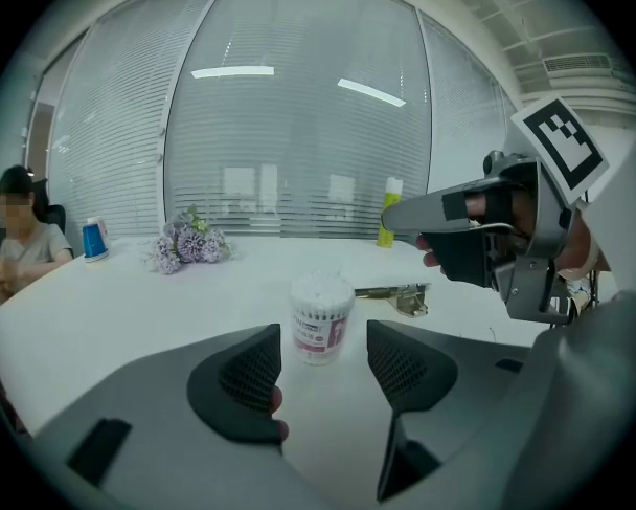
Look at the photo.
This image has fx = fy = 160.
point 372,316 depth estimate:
20 cm
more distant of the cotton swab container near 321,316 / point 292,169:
point 292,169
